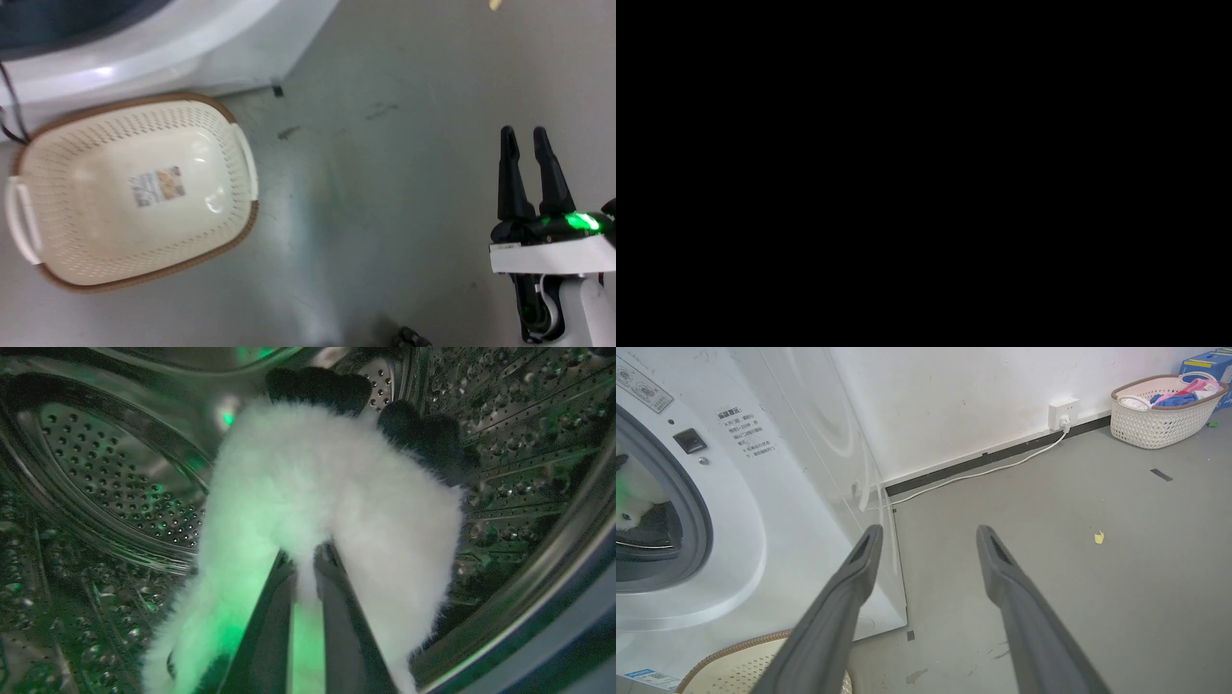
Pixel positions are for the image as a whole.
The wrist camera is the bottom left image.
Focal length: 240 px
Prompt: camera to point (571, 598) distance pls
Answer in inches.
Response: About 4 inches

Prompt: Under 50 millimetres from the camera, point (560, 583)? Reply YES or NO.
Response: NO

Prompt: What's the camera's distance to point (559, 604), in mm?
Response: About 102 millimetres

